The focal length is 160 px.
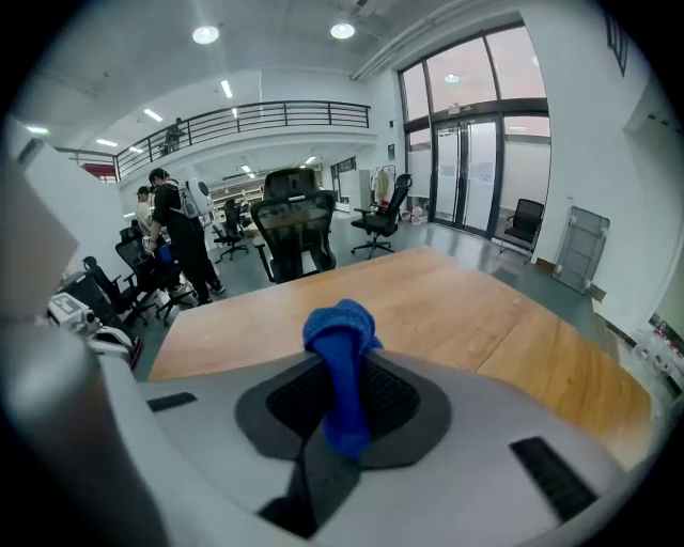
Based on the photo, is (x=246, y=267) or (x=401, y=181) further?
(x=246, y=267)

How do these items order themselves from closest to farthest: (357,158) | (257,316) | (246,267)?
(257,316) → (246,267) → (357,158)

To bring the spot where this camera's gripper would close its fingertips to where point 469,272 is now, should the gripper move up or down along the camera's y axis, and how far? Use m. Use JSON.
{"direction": "up", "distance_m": 0.036}

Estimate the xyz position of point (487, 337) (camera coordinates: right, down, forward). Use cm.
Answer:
(30.6, 14.6, 25.7)

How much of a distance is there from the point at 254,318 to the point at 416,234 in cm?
348.5

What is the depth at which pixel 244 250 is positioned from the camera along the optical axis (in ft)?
11.087

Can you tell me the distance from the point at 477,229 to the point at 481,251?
92.0 centimetres

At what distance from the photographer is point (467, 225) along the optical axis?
308.5cm

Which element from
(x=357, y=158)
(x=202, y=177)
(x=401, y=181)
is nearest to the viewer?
(x=401, y=181)

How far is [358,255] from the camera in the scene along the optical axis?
8.113 ft

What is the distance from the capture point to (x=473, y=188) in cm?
266.9

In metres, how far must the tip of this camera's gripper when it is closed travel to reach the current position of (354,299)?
0.320

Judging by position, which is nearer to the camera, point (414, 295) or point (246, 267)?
point (414, 295)

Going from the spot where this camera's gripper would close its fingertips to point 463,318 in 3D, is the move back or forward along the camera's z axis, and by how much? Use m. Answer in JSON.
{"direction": "forward", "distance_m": 0.208}

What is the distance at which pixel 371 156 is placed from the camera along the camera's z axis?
493.2 centimetres

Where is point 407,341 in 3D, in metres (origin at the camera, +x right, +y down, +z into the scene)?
(0.129, 0.146, 0.292)

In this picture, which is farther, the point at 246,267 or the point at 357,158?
the point at 357,158

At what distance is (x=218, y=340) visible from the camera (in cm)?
31.9

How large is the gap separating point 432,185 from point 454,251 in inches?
87.41

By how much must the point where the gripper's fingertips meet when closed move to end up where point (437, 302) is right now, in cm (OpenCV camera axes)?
(25.0, 3.6, 26.9)

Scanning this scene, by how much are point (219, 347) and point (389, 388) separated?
15.84 inches

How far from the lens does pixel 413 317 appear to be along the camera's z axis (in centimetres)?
34.5

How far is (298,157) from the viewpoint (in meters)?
4.987

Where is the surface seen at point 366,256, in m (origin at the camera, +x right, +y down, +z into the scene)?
(0.353, -0.170, 2.426)

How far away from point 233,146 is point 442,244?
558.0 cm

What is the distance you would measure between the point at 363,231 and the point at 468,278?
3224mm

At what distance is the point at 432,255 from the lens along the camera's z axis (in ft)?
1.990
